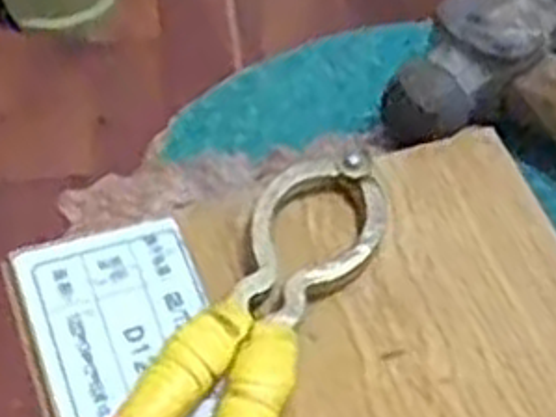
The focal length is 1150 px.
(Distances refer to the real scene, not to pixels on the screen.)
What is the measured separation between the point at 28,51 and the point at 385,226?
79.9 cm

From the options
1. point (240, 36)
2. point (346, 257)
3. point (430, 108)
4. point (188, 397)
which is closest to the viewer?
point (188, 397)

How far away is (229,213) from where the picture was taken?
1.210 feet

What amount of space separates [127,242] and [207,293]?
31 millimetres

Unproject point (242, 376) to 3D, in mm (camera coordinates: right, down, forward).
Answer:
(-10, 46, 318)

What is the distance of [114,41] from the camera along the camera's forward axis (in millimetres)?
1094

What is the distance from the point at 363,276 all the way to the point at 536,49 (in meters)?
0.109

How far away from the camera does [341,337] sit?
0.342 meters

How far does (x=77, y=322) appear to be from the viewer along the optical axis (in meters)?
0.342

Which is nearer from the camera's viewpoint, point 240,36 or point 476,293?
point 476,293

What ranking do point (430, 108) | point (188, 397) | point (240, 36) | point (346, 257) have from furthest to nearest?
point (240, 36) → point (430, 108) → point (346, 257) → point (188, 397)

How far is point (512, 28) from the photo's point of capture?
39.7 cm

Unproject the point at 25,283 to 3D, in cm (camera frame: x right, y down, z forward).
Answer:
(-7.5, 2.3, 35.0)

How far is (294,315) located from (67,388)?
6.7 cm

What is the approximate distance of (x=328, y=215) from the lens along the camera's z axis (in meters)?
0.368

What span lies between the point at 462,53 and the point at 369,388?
0.128 metres

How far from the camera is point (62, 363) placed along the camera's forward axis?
33.3cm

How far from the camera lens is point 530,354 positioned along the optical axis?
339 millimetres

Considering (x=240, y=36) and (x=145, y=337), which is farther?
(x=240, y=36)

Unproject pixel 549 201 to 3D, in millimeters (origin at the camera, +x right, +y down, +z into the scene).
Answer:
(95, -2, 397)

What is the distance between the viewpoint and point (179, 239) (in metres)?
0.361
